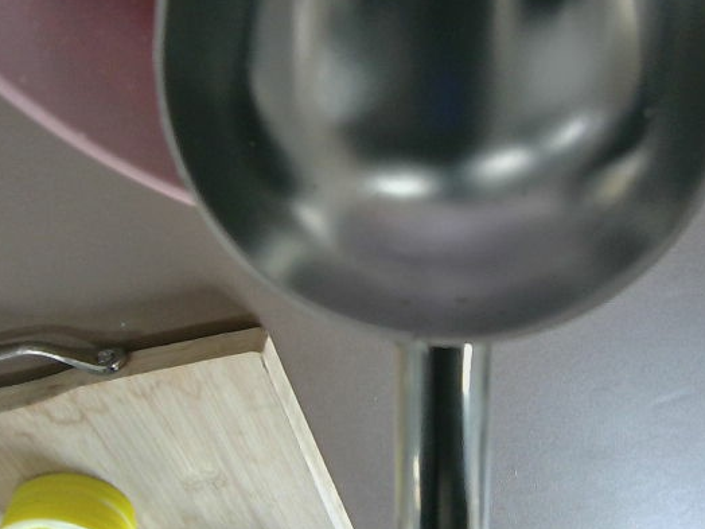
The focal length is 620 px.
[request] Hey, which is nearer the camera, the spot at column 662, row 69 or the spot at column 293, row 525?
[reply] spot at column 662, row 69
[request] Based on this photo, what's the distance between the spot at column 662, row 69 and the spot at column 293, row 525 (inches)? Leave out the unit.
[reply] 11.2
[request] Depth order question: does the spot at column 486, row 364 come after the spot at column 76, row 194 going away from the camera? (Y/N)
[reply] N
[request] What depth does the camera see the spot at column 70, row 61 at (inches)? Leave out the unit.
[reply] 5.1
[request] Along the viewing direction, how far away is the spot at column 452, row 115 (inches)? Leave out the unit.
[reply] 4.3
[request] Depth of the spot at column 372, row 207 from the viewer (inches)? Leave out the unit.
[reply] 4.3
